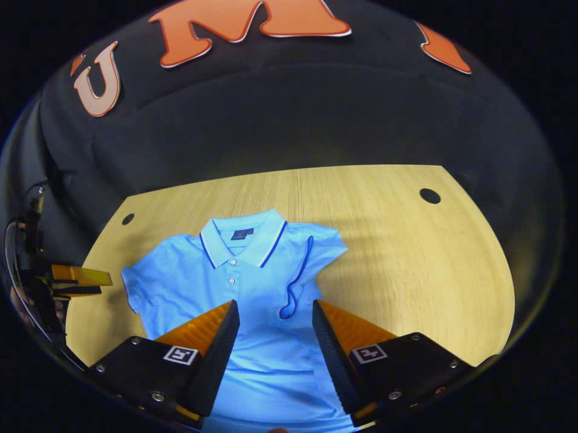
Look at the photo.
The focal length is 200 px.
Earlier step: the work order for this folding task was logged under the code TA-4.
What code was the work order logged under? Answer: The work order was logged under the code TA-4.
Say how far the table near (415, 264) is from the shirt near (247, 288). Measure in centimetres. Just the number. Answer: 25.9
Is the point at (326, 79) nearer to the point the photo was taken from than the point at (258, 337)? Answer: no
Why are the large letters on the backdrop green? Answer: They aren't green; the large letters are orange and pale peach.
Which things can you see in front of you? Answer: I can see a light blue polo shirt, a wooden table, a dark backdrop with letters, my gripper fingers and another yellow-and-black device on the left.
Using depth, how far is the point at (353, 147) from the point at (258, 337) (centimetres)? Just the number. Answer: 43.5
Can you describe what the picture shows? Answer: A short-sleeved polo shirt is spread out on a light wooden table in front of a dark backdrop with large letters, with my gripper fingers in the foreground.
